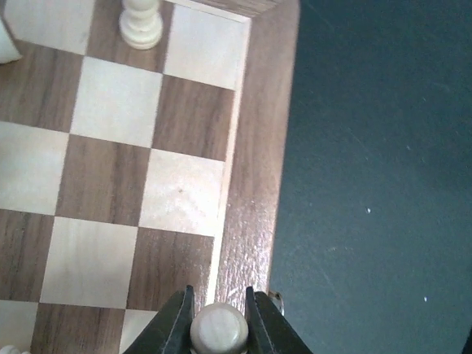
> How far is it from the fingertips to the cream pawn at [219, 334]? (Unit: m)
0.030 m
